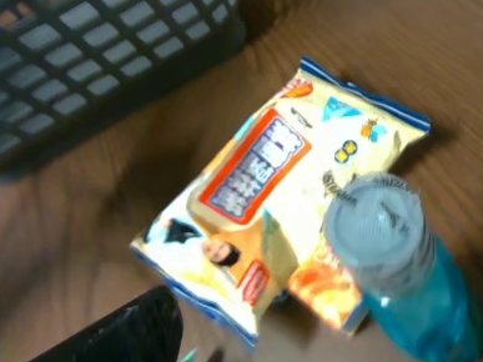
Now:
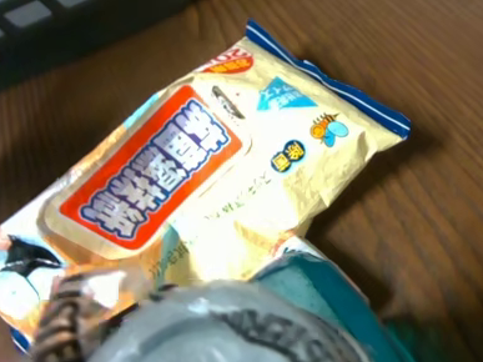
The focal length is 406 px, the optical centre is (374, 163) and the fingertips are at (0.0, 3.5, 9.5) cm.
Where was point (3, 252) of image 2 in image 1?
[165, 230]
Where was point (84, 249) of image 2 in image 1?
[214, 225]
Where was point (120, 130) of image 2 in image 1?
[231, 142]
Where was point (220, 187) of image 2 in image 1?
[298, 178]
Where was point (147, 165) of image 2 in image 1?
[249, 165]
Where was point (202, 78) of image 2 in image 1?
[282, 102]
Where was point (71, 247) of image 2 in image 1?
[207, 224]
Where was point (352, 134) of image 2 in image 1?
[389, 132]
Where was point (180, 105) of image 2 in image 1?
[268, 122]
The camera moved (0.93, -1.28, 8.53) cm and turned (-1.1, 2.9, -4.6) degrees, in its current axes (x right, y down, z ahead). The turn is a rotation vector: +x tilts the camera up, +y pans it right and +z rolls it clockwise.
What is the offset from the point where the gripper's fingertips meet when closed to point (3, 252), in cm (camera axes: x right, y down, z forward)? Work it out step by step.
In image 1: (165, 230)
Lens distortion: small
Without the rotation = (165, 230) rotated by (1.1, -2.9, 4.6) degrees = (134, 206)
Disparity in x = 134 - 3 = 131 px
Pixels from centre = 134 - 374 = -240 px
Depth = (focal length × move right - pixels from centre × move ahead) / disparity = (406 × 0.93 - (-240) × 8.53) / 131 = (377.58 - (-2047.2)) / 131 = 2424.78 / 131 = 18.5 cm
Right of the camera ≈ -17.1 cm
Down from the camera ≈ 4.1 cm
Offset = (right, down, depth) - fingertips = (-17.1, 4.1, 18.5) - (0.0, 3.5, 9.5) = (-17.1, 0.6, 9.0) cm
Would closing now pinch that exact spot? no
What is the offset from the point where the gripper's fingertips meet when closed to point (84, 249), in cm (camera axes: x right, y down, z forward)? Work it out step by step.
In image 1: (214, 225)
Lens distortion: small
Without the rotation = (214, 225) rotated by (1.1, -2.9, 4.6) degrees = (186, 204)
Disparity in x = 186 - 84 = 102 px
Pixels from centre = 186 - 374 = -188 px
Depth = (focal length × move right - pixels from centre × move ahead) / disparity = (406 × 0.93 - (-188) × 8.53) / 102 = (377.58 - (-1603.64)) / 102 = 1981.22 / 102 = 19.4 cm
Right of the camera ≈ -14.0 cm
Down from the camera ≈ 4.2 cm
Offset = (right, down, depth) - fingertips = (-14.0, 4.2, 19.4) - (0.0, 3.5, 9.5) = (-14.0, 0.7, 9.9) cm
Would closing now pinch that exact spot? no
